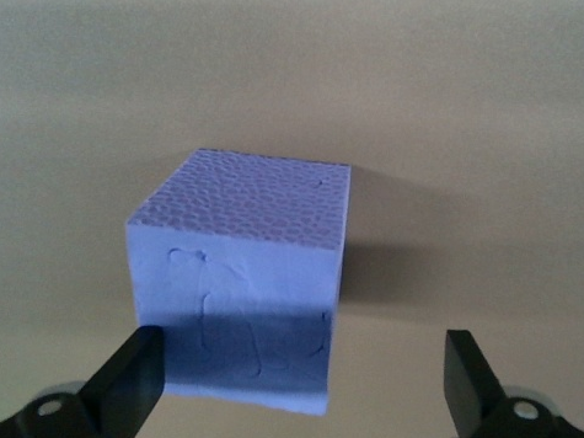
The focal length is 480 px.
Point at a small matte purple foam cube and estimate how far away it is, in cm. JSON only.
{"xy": [235, 244], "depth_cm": 12.7}
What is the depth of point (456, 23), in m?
0.157
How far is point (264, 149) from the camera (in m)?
0.180
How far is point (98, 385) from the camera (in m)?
0.116
